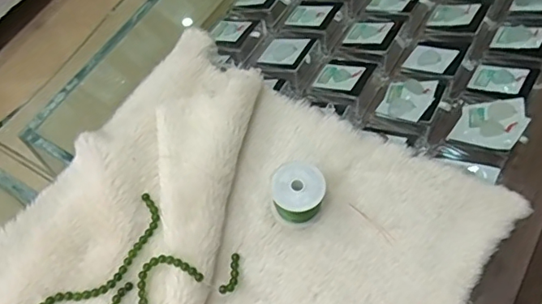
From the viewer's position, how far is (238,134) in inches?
20.37

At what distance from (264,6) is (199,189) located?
0.37 m

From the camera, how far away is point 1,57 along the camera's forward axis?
1698mm

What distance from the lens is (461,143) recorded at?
0.63 m

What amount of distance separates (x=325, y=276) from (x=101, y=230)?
21.0cm

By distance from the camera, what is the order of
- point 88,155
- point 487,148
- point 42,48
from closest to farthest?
point 88,155, point 487,148, point 42,48

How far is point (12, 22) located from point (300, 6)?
130.4 cm

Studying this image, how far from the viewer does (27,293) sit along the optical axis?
46.2 cm

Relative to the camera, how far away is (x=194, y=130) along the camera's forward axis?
516mm

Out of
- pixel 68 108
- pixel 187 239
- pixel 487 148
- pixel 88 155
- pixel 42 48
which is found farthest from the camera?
pixel 42 48

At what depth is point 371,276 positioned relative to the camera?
47.4 centimetres

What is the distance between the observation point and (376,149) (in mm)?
534

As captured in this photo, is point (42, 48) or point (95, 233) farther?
point (42, 48)

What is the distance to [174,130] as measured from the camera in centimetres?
52.2

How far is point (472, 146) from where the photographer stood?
62.1cm

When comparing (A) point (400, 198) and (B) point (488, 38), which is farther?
(B) point (488, 38)

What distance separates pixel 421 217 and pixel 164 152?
25.5 cm

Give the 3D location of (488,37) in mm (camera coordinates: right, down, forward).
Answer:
(300, -158, 723)

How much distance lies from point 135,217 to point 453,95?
0.43 meters

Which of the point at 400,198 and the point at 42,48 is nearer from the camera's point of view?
the point at 400,198

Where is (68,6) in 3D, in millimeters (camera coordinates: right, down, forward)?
(-704, -508, 1825)

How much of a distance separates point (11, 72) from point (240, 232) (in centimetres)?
151.3

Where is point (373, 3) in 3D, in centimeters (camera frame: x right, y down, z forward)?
(14.8, -21.5, 75.6)
